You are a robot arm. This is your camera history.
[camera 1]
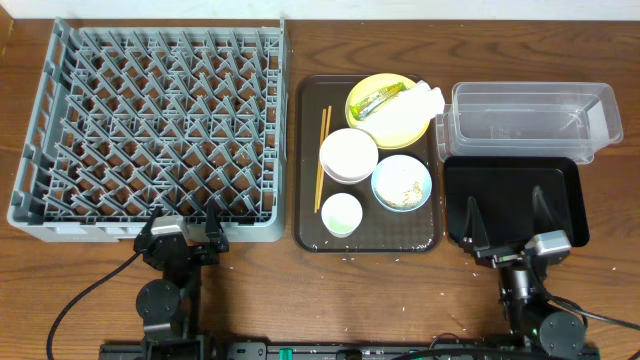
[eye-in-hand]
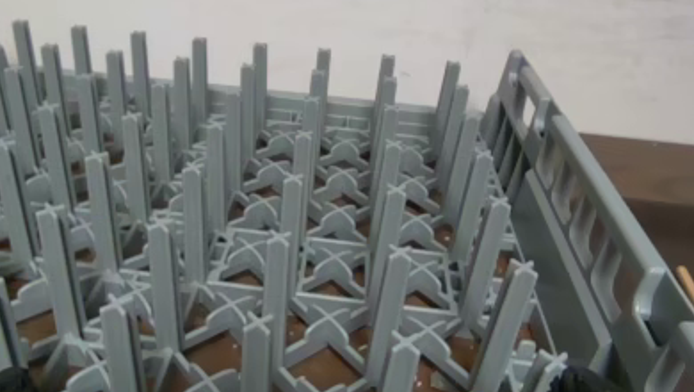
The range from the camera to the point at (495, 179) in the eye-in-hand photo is 0.482 metres.
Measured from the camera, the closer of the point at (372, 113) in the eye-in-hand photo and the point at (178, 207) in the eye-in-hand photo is the point at (178, 207) in the eye-in-hand photo.
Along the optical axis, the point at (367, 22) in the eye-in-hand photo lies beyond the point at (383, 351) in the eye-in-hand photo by 0.289 metres.
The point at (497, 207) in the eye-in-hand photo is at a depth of 0.310 metres.
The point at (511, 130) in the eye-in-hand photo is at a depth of 0.475 metres.
